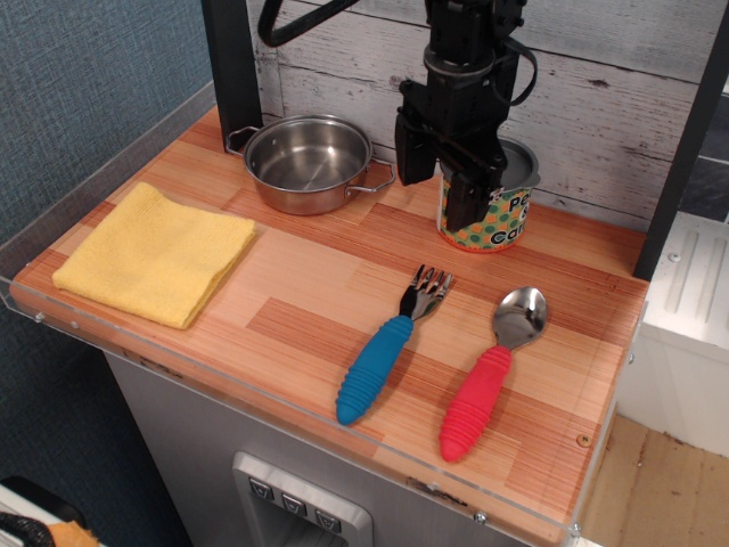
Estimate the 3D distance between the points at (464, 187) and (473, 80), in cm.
6.1
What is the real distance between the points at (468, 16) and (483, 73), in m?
0.03
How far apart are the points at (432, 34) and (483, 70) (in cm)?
3.4
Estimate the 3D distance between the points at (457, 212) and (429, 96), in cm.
7.2
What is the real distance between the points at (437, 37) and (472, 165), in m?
0.08
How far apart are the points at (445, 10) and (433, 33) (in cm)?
1.6
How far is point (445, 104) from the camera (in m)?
0.40
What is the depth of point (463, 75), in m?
0.38
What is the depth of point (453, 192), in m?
0.42
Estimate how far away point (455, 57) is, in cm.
38.1
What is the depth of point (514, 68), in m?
0.40
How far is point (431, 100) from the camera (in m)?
0.41
